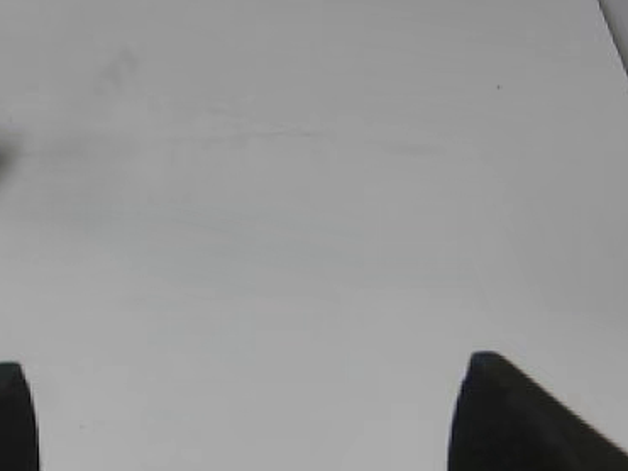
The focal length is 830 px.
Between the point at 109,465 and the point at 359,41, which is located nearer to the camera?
the point at 109,465

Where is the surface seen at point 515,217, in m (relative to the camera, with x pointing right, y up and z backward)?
(0.114, 0.010, -0.481)

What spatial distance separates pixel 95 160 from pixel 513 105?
0.268m

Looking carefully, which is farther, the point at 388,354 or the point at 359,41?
the point at 359,41

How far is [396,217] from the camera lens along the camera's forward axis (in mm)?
466

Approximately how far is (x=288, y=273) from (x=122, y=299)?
0.086 m

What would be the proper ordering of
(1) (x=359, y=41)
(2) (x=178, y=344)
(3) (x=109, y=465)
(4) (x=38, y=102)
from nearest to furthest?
(3) (x=109, y=465) < (2) (x=178, y=344) < (4) (x=38, y=102) < (1) (x=359, y=41)

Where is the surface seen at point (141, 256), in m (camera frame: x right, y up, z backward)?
(-0.088, -0.011, -0.420)

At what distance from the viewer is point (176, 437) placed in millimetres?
360

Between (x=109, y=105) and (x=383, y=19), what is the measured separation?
20.9cm

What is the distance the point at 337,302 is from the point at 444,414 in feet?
0.249

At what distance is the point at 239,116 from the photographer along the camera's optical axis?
0.499m

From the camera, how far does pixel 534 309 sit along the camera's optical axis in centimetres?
44.0

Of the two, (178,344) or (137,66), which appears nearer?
(178,344)

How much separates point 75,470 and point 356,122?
26.9 centimetres

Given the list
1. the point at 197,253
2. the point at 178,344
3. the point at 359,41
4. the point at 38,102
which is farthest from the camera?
the point at 359,41

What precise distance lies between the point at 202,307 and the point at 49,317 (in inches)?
2.87

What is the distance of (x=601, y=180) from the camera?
0.513 meters

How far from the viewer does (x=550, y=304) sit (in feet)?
1.457

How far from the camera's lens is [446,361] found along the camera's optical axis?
0.410 meters

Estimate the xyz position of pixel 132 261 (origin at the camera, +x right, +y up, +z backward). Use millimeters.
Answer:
(-92, -13, -417)

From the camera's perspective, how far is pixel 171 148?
47.3 cm

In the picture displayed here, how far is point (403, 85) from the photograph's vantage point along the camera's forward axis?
0.543 meters
